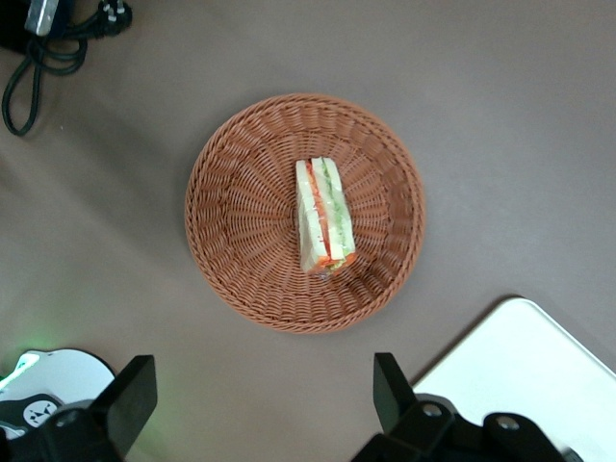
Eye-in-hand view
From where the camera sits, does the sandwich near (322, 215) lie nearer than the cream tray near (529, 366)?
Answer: yes
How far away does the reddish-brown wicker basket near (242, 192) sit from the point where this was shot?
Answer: about 19.4 in
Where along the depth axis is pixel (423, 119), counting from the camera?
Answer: about 18.6 in
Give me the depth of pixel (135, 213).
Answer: about 20.5 in
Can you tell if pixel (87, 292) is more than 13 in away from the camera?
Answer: yes
